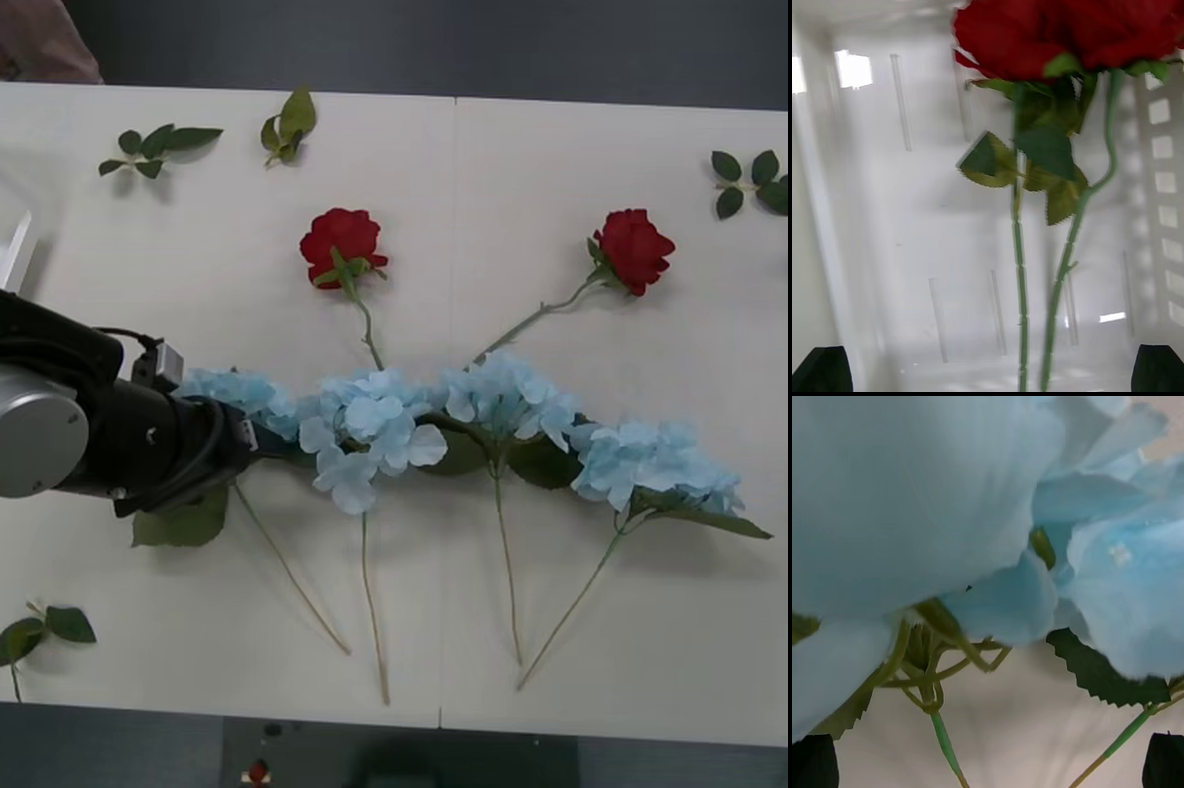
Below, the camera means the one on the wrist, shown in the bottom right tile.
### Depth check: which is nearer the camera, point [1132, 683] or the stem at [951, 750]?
point [1132, 683]

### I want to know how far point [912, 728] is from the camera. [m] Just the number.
0.168

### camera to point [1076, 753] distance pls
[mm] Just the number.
242

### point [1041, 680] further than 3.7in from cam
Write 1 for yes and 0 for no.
1

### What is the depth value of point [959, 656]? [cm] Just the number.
15.8

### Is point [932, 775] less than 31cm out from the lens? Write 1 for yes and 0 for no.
1

